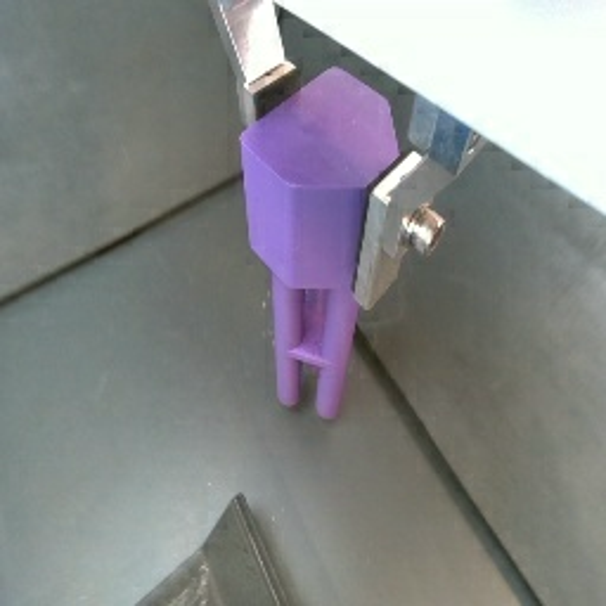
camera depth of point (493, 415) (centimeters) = 22.3
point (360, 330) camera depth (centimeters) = 27.4
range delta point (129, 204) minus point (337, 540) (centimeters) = 9.1
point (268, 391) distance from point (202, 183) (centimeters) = 16.4
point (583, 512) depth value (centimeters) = 19.6
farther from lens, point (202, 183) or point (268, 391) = point (202, 183)
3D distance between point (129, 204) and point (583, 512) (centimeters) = 35.3
